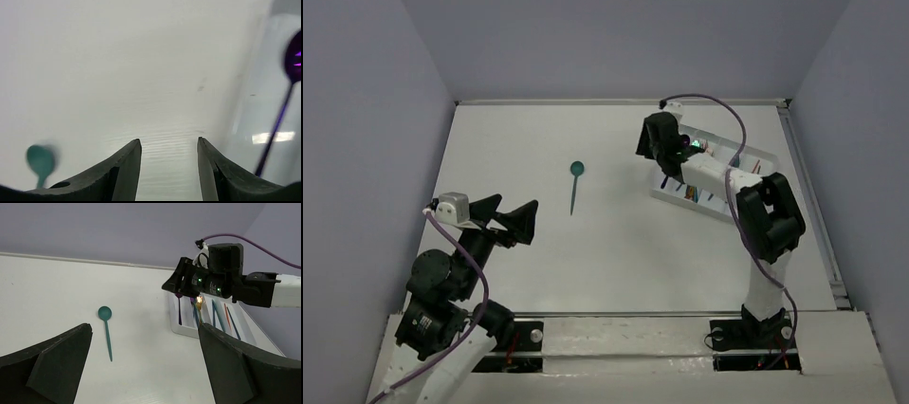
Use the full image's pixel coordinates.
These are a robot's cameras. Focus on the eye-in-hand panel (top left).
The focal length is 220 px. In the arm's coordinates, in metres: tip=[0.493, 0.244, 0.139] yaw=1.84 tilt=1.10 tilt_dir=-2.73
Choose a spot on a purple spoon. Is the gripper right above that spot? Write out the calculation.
Purple spoon: at (284, 106)
Where the gripper would land: (197, 150)
Gap right in the picture ≈ 0.097 m
Gap up in the picture ≈ 0.043 m
Picture right, in the arm's axes = (cos(yaw), sin(yaw)) = (cos(1.84), sin(1.84)) = (-0.266, 0.964)
Picture up, in the arm's axes = (-sin(yaw), cos(yaw)) = (-0.964, -0.266)
Move = gap right * picture right + gap up * picture up = 0.097 * (-0.266, 0.964) + 0.043 * (-0.964, -0.266) = (-0.067, 0.082) m
Target = tip + move = (0.493, 0.244) + (-0.067, 0.082) = (0.426, 0.326) m
Distance to move = sqrt((-0.067)^2 + 0.082^2) = 0.106 m
Lined up (within 0.02 m)? 0.106 >= 0.02, so no
